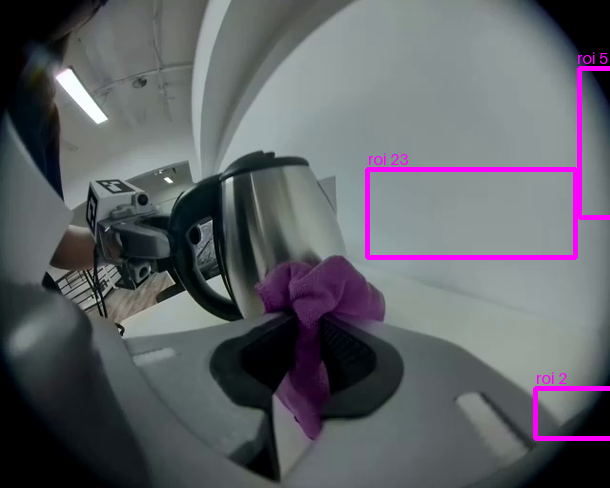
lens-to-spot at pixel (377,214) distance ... 23.5 cm.
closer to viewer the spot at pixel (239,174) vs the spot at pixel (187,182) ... The spot at pixel (239,174).
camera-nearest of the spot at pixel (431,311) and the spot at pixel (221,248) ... The spot at pixel (221,248).
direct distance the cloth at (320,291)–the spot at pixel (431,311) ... 16.9 cm.
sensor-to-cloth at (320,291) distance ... 10.2 cm.
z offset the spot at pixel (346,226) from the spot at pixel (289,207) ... 18.3 cm.
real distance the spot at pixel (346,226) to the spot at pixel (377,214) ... 8.1 cm.
